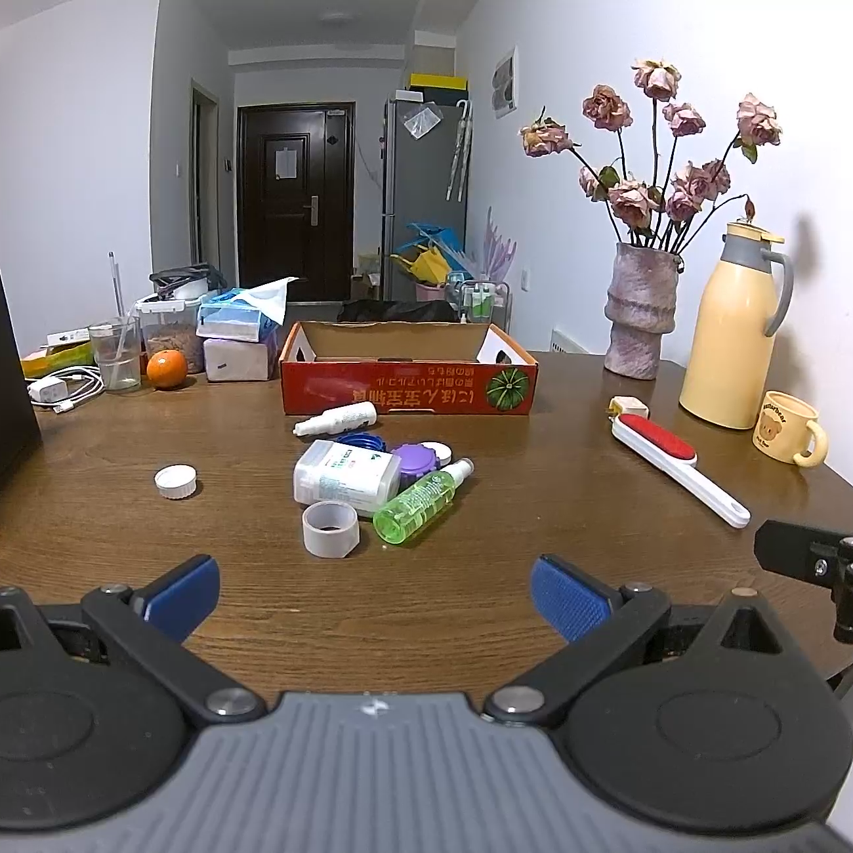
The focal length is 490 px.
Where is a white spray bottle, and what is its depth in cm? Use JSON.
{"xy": [336, 418], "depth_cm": 56.5}
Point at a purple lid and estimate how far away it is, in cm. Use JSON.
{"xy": [415, 457], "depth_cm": 48.2}
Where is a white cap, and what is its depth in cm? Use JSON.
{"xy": [176, 480], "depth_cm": 44.9}
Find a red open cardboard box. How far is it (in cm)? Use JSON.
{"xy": [409, 388], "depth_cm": 61.5}
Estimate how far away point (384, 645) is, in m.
0.302
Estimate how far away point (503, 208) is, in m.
2.320
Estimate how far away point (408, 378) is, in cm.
61.0
